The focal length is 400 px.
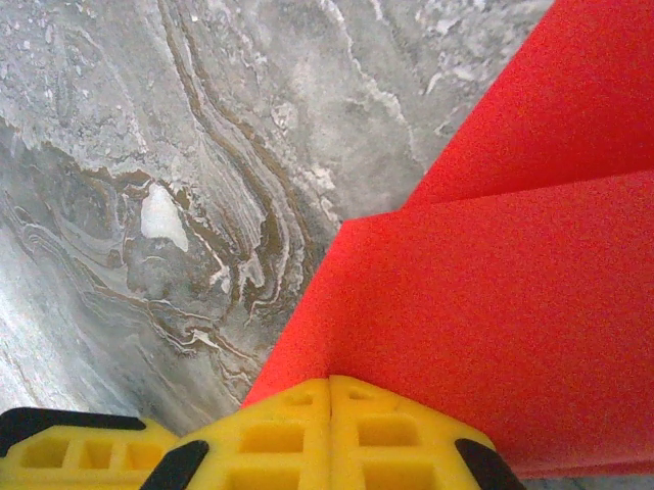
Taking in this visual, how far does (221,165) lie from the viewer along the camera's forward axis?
0.320 ft

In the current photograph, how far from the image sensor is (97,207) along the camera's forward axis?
0.436 ft

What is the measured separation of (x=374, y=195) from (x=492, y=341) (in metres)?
0.033

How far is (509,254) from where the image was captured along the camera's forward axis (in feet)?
0.202

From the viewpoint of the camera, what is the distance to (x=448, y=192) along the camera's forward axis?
0.067 metres

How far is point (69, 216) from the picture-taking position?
14.5cm

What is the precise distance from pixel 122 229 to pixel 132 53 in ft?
0.174

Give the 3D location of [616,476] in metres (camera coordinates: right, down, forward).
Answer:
(0.047, 0.038, 0.065)

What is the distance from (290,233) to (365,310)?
25mm

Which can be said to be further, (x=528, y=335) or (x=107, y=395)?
(x=107, y=395)

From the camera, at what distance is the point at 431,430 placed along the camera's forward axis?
0.216 feet

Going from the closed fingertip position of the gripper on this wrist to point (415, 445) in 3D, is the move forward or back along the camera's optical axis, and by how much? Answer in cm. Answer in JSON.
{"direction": "back", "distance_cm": 2.6}

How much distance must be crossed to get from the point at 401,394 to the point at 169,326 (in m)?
0.080

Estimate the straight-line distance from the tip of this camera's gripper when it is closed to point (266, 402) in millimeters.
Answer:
21

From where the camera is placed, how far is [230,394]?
117mm

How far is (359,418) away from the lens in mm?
71

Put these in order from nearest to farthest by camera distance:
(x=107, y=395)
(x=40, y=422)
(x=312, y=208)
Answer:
(x=312, y=208)
(x=40, y=422)
(x=107, y=395)

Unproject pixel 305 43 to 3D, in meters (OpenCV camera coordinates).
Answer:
(-0.005, -0.040, 0.078)

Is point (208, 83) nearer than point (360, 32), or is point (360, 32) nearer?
point (360, 32)

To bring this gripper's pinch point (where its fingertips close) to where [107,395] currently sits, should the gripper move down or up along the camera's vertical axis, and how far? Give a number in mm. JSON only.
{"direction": "down", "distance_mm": 26}

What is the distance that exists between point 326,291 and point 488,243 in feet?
0.114

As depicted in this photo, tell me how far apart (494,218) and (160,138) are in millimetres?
88

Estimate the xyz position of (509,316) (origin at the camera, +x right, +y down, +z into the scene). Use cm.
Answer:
(2.9, 1.1, 6.3)

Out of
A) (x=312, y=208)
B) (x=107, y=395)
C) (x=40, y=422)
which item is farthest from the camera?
(x=107, y=395)

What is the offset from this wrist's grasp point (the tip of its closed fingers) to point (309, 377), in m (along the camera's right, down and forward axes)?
(-0.006, -0.005, 0.000)

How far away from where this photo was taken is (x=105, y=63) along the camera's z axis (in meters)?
0.113

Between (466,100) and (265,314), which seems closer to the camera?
(466,100)
